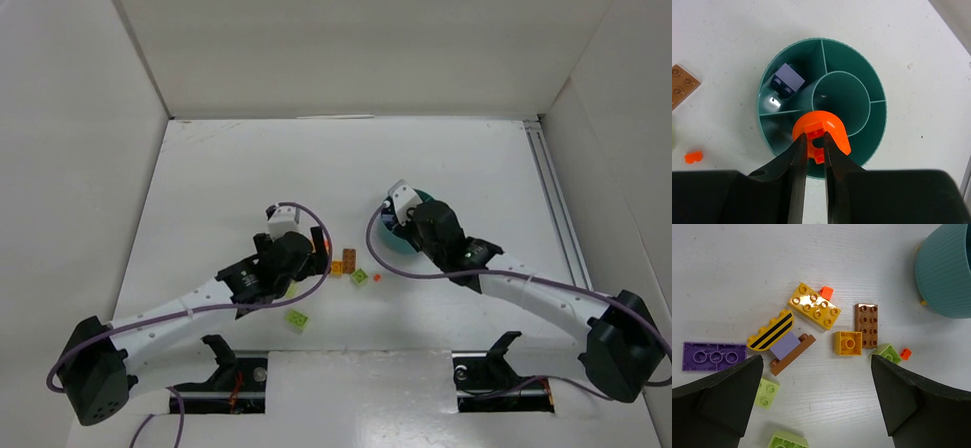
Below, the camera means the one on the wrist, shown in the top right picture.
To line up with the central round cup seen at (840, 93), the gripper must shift right.
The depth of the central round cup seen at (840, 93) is 8.4 inches.
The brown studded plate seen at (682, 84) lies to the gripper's left.
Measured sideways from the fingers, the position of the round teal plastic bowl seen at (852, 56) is 1.6 inches to the right.
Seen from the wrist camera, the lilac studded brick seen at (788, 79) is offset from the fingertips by 1.3 inches to the left.
